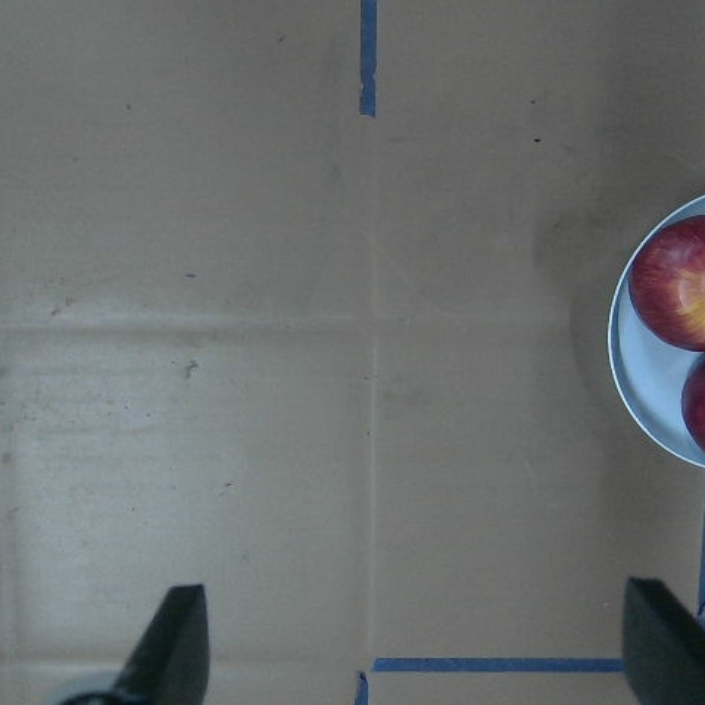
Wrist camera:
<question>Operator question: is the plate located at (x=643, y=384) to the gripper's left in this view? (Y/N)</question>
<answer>N</answer>
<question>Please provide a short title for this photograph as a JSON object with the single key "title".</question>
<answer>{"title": "Red Apples on a Dish at the Edge of a Taped Surface"}</answer>
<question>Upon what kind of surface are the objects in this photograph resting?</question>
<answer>A brown, cardboard-like surface.</answer>
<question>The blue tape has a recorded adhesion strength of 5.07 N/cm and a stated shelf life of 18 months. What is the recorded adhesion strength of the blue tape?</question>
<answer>5.07 N/cm</answer>
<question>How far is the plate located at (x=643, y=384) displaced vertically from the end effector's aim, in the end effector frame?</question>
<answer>0.8 cm up</answer>
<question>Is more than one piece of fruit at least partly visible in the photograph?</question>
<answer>Yes, two are visible.</answer>
